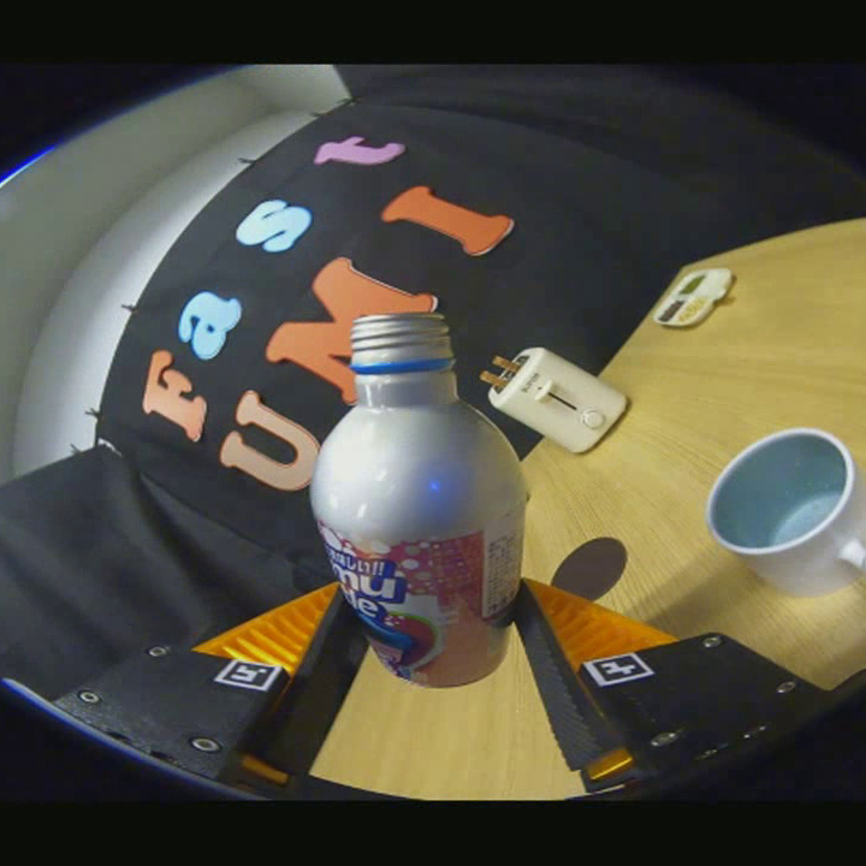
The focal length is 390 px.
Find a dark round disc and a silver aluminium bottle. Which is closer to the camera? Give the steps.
Dark round disc: pixel (593, 565), depth ≈ 34.0 cm
Silver aluminium bottle: pixel (416, 481), depth ≈ 9.8 cm
Comparison: 9.8 < 34.0
Closer to the camera: silver aluminium bottle
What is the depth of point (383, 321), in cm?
10.2
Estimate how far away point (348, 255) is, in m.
0.81
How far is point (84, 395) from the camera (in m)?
1.36
